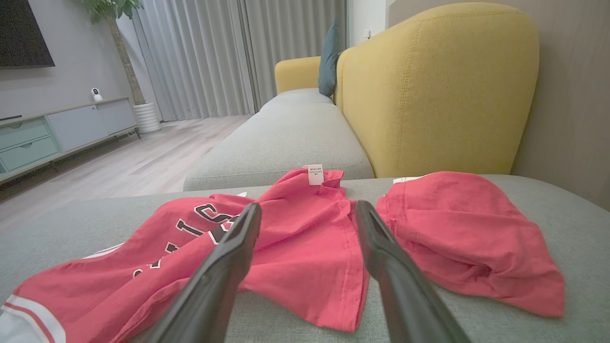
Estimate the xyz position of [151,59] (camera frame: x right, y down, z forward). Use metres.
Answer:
(-2.288, -1.945, 3.415)

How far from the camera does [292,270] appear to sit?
0.737ft

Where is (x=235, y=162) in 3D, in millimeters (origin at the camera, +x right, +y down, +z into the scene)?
(-205, -82, 686)

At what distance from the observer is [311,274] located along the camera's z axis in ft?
0.74

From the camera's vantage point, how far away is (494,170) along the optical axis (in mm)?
552

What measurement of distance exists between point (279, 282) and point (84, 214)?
18.61 inches

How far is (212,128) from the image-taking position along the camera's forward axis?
2981 millimetres

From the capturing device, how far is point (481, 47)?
1.445 ft

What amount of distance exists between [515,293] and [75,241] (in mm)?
563

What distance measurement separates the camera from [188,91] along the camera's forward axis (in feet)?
11.86

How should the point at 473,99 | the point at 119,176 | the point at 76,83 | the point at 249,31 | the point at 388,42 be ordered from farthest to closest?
the point at 249,31, the point at 76,83, the point at 119,176, the point at 388,42, the point at 473,99

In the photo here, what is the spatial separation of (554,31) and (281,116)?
944mm

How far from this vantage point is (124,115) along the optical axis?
8.495 feet

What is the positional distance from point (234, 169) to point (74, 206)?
1.186 feet

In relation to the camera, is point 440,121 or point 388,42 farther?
point 388,42

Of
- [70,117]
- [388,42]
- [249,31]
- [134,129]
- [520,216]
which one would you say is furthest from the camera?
[249,31]

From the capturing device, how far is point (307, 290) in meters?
0.22

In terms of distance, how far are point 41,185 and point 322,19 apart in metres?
3.53

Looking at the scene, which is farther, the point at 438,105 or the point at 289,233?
the point at 438,105

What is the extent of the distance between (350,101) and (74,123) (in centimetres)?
246.2

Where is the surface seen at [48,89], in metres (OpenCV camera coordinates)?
(-2.442, -0.961, 2.091)

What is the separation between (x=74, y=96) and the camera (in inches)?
92.66

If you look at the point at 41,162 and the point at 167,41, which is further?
the point at 167,41
